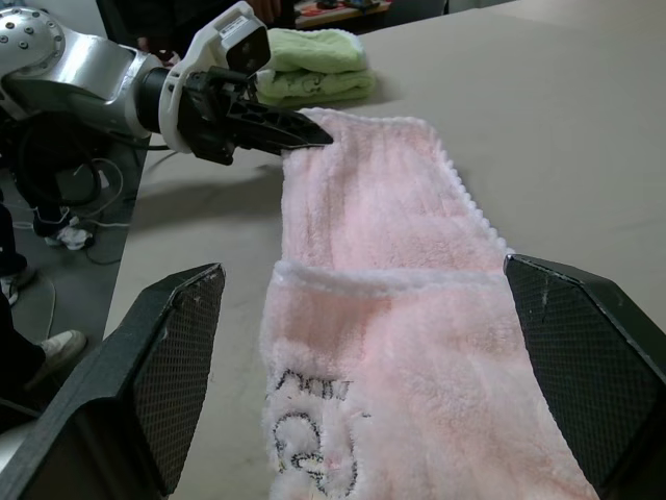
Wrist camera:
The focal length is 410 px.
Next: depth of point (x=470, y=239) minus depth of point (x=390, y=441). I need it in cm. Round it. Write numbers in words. ten centimetres
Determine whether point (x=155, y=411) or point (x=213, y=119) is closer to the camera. point (x=155, y=411)
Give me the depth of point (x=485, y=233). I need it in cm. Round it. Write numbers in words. twenty-three centimetres
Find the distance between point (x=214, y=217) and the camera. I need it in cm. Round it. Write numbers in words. thirty-one centimetres
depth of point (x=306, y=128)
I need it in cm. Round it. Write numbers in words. twenty-nine centimetres
